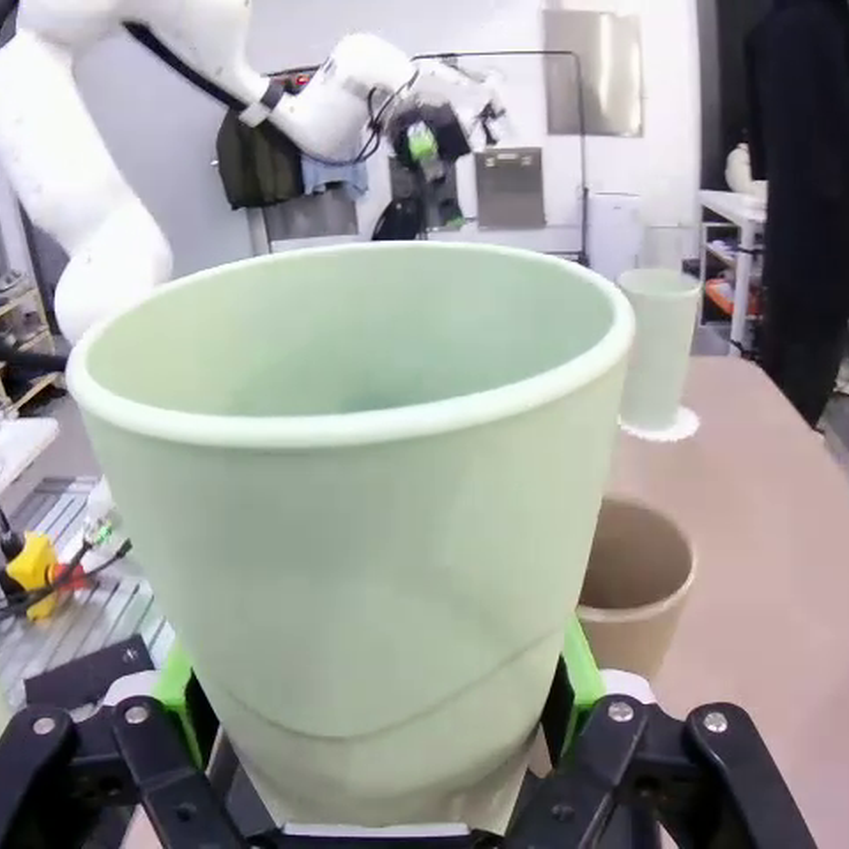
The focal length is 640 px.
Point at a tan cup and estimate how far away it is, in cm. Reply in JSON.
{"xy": [642, 558], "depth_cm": 30.2}
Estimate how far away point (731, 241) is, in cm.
272.5
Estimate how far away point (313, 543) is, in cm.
6.5
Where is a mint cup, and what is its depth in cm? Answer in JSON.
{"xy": [352, 441], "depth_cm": 5.8}
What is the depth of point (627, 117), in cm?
328.1
